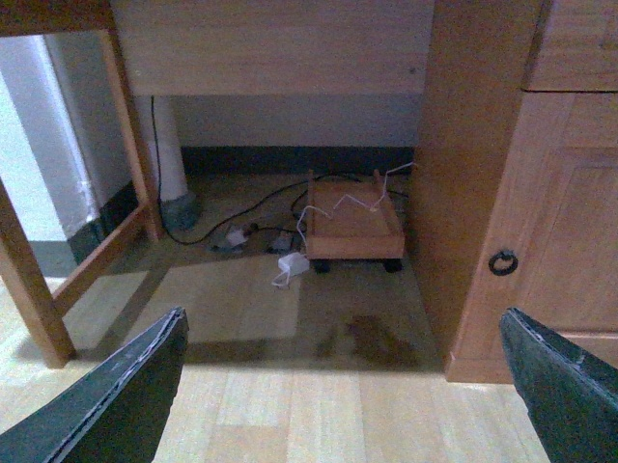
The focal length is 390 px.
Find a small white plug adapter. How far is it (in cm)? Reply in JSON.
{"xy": [293, 264], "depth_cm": 101.6}
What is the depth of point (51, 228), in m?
0.98
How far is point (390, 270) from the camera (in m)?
1.02
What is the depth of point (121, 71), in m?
0.93
